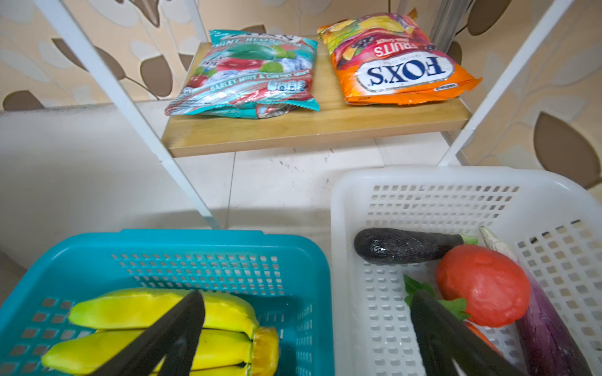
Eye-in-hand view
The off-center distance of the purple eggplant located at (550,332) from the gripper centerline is nine inches to the right.
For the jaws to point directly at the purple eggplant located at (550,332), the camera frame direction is down.
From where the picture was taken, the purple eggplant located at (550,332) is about eight inches away.
